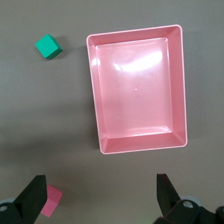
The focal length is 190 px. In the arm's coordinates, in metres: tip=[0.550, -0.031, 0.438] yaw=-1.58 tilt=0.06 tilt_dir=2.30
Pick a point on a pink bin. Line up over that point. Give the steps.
Pink bin: pixel (178, 88)
Going straight down, the gripper lands at: (115, 104)
Gap right in the image ~ 0.179 m
Gap up in the image ~ 0.054 m
Image right, in the arm's axes = (cos(yaw), sin(yaw)) = (cos(-1.58), sin(-1.58)) = (-0.009, -1.000)
Image up, in the arm's axes = (-sin(yaw), cos(yaw)) = (1.000, -0.009)
Move = gap right * image right + gap up * image up = 0.179 * (-0.009, -1.000) + 0.054 * (1.000, -0.009) = (0.052, -0.179) m
Target = tip + move = (0.550, -0.031) + (0.052, -0.179) = (0.602, -0.210) m
Distance to move = sqrt(0.052**2 + (-0.179)**2) = 0.186 m
Lined up to begin with (within 0.02 m)? 0.186 >= 0.02, so no
